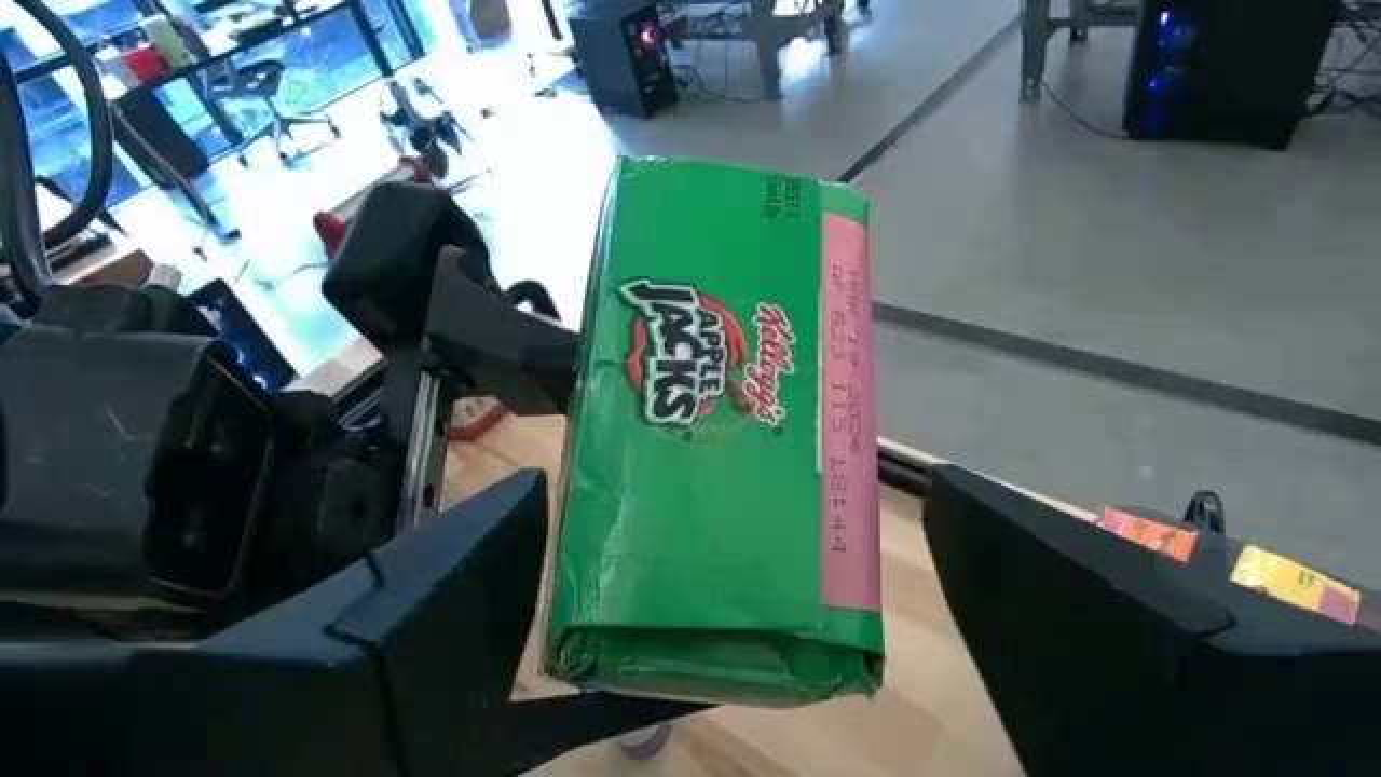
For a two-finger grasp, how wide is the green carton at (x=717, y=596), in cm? 4.5
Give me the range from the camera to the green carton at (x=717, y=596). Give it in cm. 9.0
